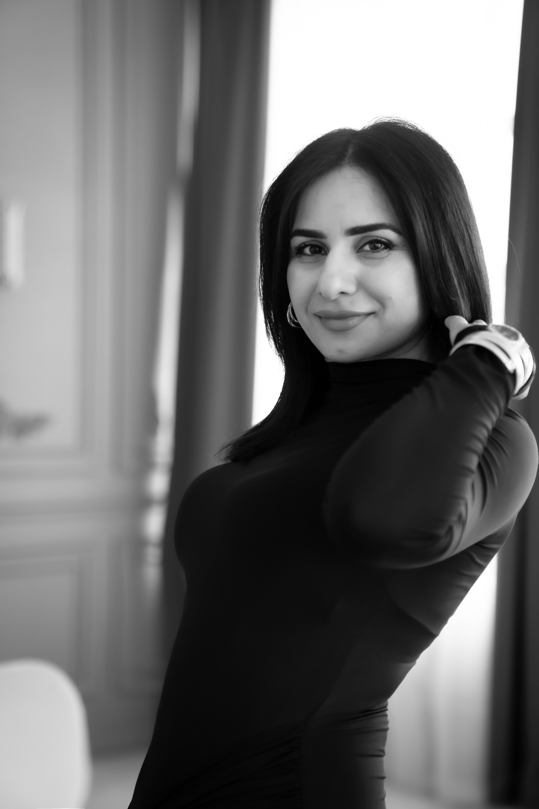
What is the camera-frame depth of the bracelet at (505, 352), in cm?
145.0
